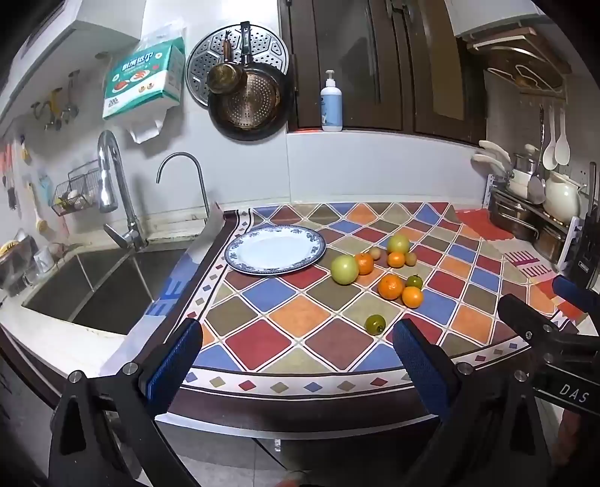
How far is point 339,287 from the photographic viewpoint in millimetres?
387

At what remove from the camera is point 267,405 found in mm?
210

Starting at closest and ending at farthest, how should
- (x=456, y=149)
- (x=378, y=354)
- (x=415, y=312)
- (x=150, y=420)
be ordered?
(x=150, y=420)
(x=378, y=354)
(x=415, y=312)
(x=456, y=149)

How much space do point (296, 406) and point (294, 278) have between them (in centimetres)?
23.9

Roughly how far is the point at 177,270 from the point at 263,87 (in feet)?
1.599

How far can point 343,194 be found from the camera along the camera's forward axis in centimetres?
65.9

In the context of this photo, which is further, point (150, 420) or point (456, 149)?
point (456, 149)

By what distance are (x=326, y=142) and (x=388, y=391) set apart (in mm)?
594

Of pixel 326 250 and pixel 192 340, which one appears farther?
pixel 326 250

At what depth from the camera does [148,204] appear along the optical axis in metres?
0.653

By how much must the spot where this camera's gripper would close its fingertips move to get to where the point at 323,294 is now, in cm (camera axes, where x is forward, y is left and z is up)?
(24.3, -4.4, -3.0)

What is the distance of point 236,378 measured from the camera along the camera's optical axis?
0.241 metres

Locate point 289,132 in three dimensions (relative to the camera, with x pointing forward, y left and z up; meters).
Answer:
(0.582, 0.023, 0.343)

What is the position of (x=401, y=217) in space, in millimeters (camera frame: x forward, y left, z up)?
(631, -311, 112)

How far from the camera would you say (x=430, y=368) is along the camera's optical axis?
0.068 meters

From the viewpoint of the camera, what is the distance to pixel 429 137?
0.613 meters

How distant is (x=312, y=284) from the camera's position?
398mm

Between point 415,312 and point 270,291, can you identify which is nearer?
point 415,312

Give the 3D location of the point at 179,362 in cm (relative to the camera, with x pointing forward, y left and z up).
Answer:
(7.9, 4.9, -4.4)

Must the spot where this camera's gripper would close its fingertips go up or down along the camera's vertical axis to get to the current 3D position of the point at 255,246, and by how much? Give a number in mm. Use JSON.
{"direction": "up", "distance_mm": 54}

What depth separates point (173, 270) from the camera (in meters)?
0.460

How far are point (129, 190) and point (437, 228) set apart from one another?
3.262 ft

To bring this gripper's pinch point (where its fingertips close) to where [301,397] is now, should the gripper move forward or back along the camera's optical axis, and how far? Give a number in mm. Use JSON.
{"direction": "forward", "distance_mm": 87}

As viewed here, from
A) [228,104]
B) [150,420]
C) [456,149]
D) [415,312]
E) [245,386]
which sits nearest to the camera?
[150,420]

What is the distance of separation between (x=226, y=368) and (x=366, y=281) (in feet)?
0.885

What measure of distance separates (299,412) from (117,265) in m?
0.648

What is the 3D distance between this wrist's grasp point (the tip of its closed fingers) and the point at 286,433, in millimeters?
154
